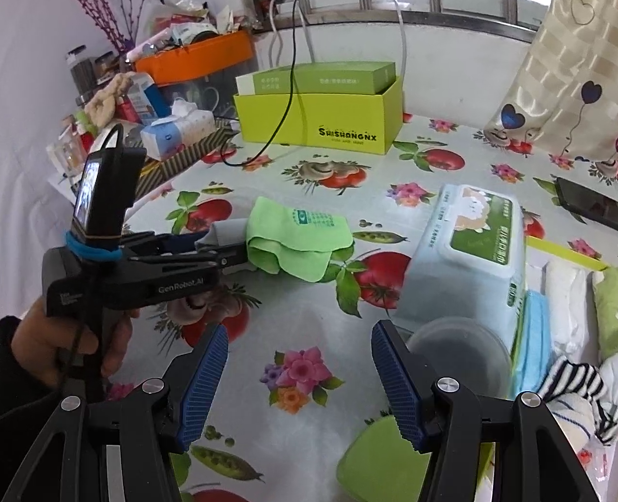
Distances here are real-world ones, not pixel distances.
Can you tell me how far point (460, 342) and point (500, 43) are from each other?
1.650 feet

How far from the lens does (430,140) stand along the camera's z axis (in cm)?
45.6

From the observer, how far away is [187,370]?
8.3cm

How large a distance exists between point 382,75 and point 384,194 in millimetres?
197

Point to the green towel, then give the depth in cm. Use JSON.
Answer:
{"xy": [294, 234], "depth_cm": 29.6}

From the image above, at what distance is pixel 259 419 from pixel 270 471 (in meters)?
0.041

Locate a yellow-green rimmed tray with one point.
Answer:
(565,253)

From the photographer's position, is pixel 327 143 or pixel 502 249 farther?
pixel 327 143

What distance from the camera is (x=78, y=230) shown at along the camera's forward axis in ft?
0.502

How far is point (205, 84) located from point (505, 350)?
706 millimetres

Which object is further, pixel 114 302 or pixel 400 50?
pixel 400 50

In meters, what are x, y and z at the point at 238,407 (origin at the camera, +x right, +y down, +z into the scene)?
(-0.052, 0.119, 0.199)

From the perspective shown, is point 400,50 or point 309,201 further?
point 400,50

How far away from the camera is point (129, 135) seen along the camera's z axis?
60.8 cm

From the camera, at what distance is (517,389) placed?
0.143 m

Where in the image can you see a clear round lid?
(458, 351)

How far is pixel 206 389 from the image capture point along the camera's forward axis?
3.44 inches

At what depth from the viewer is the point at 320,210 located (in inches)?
13.75

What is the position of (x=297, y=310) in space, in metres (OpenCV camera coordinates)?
(-0.010, 0.052, 0.257)

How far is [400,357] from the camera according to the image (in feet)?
0.300
